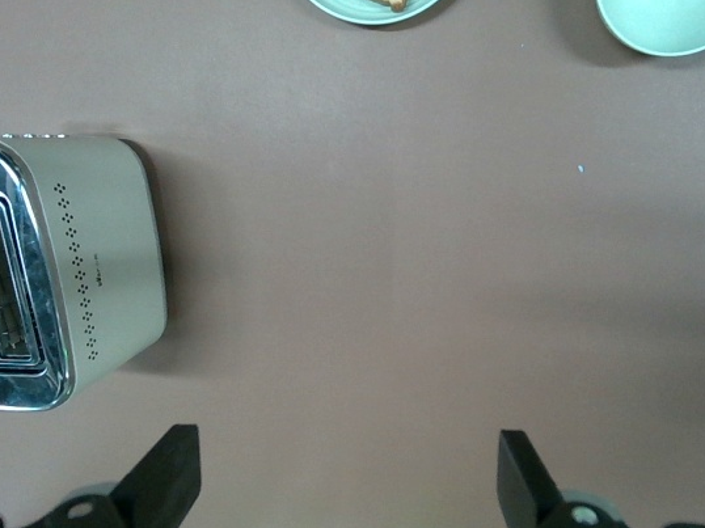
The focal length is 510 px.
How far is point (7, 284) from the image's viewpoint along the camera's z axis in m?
0.458

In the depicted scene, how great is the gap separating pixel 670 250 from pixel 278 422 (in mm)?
489

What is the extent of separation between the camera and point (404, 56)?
0.507m

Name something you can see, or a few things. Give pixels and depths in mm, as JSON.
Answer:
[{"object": "toaster", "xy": [51, 284], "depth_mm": 448}]

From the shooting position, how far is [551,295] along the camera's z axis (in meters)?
0.532

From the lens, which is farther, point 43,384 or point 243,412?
point 243,412

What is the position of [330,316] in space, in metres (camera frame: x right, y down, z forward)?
(-0.024, 0.061, 0.592)

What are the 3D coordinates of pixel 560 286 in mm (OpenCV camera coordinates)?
(221, 24, 527)

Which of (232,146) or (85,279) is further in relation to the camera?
(232,146)

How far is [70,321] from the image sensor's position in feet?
1.530

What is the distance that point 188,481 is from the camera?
145 mm

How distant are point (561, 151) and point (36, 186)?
47.9 cm

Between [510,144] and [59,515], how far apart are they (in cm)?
48.6

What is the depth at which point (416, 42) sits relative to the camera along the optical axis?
501 millimetres

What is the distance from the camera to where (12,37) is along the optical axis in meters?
0.591

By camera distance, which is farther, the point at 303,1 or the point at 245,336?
the point at 245,336

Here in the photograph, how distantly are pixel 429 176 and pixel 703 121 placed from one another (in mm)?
266

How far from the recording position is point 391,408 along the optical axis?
0.604 meters
